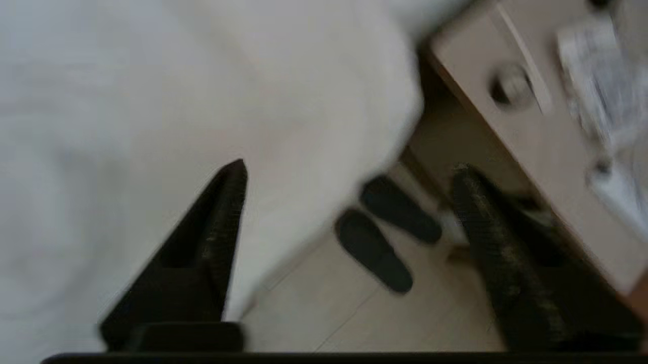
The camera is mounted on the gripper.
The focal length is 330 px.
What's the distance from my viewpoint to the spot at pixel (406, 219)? 970 mm
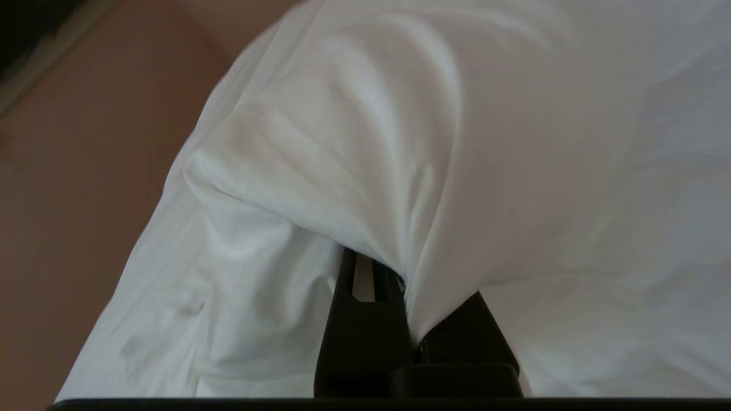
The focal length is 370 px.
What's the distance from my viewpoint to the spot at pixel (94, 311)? 1466 mm
